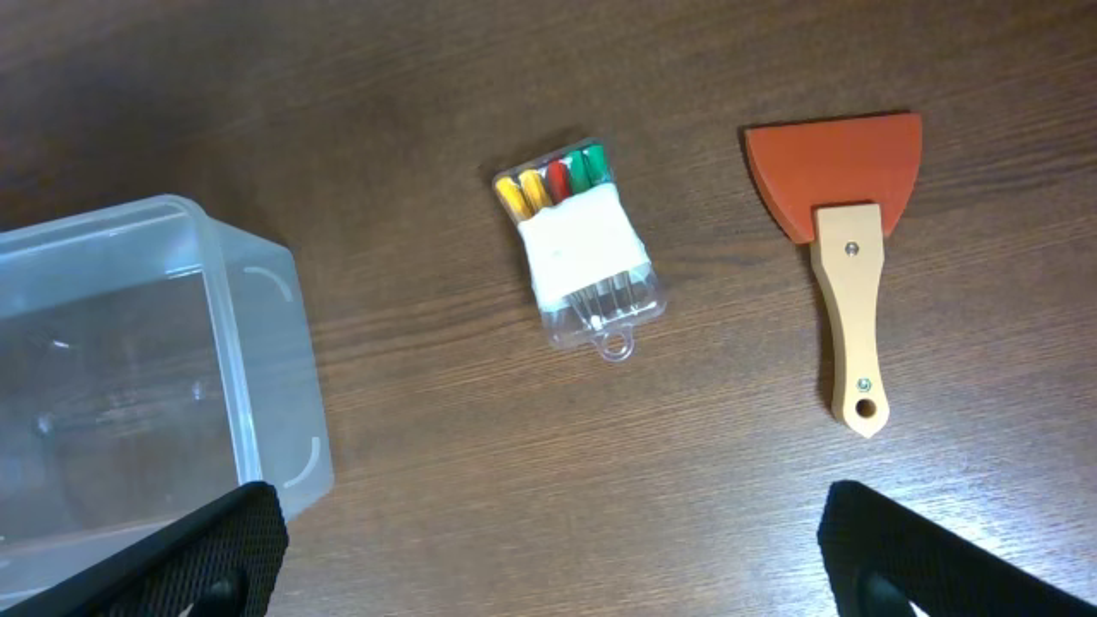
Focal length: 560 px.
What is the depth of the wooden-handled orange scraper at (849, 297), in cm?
32.2
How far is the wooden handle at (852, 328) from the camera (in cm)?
31.4
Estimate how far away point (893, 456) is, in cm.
31.8
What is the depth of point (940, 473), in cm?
31.5
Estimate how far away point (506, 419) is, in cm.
34.6
